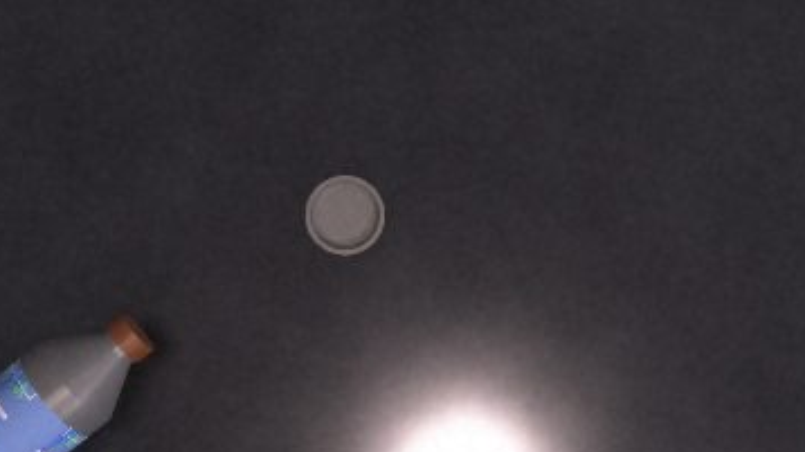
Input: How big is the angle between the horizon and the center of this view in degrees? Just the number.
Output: 82
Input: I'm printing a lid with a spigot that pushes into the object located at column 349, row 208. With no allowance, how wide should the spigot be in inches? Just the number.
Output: 1.8
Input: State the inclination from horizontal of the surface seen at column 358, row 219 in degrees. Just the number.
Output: 0
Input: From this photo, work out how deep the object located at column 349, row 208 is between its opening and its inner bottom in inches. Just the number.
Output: 0.3
